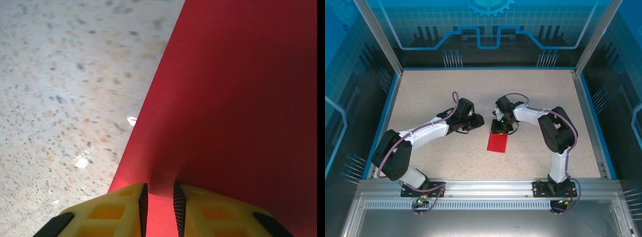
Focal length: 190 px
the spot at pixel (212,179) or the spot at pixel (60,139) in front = the spot at pixel (212,179)
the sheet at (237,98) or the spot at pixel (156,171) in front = the sheet at (237,98)
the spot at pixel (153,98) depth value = 7.9 cm
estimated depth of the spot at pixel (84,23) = 8.1 cm
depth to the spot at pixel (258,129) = 6.6 cm
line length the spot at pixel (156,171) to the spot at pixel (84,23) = 7.3 cm
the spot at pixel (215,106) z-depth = 6.9 cm
